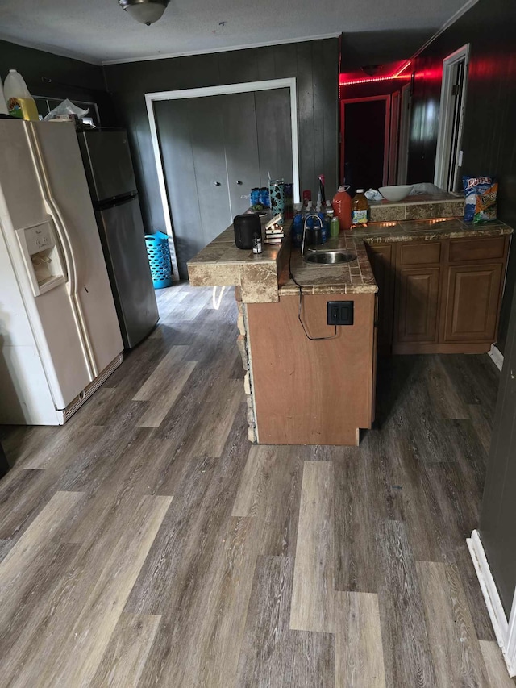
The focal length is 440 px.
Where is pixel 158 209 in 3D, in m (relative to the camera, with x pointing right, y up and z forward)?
(-1.17, 1.58, 5.19)

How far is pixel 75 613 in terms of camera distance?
157 centimetres

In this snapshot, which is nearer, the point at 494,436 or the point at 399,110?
the point at 494,436

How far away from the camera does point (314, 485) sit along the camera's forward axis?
206 centimetres

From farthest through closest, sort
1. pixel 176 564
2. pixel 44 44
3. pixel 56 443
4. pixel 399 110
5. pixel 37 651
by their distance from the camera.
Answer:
pixel 399 110 > pixel 44 44 > pixel 56 443 > pixel 176 564 > pixel 37 651

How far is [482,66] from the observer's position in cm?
305

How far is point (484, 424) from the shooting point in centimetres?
237

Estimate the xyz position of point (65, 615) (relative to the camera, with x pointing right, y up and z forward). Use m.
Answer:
(-0.68, -0.96, 1.56)

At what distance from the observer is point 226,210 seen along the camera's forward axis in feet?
16.8

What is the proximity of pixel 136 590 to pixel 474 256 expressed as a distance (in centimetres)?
265

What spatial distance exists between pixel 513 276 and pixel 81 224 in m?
2.74

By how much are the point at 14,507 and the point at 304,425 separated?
4.73 feet

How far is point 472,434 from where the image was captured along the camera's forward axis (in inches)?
90.7

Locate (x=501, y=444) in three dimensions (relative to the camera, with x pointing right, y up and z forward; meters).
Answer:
(0.78, -0.32, 1.41)

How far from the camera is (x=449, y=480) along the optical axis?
6.63 feet

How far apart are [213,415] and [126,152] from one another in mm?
2273

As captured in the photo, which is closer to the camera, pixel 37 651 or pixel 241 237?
pixel 37 651

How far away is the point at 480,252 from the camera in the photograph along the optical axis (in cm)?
282

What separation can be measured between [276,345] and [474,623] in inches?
50.8

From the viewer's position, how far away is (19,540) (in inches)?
74.2

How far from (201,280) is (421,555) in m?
1.46

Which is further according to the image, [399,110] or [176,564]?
[399,110]

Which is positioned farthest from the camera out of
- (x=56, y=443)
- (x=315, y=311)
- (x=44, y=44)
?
(x=44, y=44)
